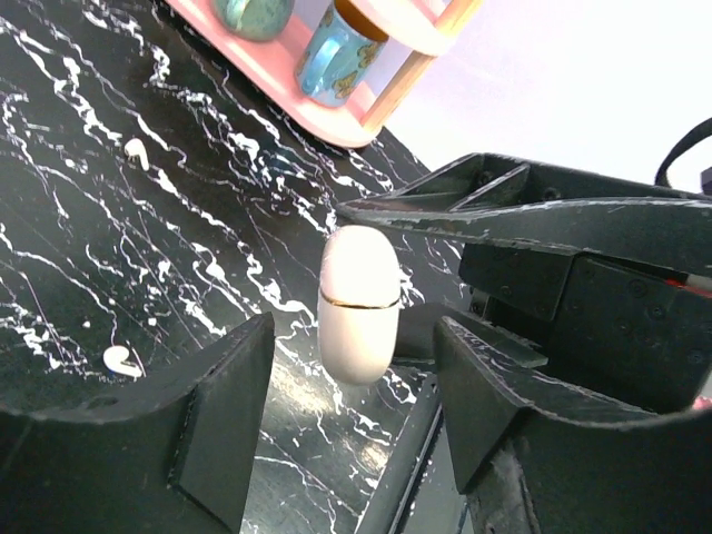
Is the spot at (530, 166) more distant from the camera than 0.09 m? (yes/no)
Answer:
Yes
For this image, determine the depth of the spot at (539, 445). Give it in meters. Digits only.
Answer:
0.065
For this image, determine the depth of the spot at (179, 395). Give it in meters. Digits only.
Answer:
0.078
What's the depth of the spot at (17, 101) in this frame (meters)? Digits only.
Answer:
0.402
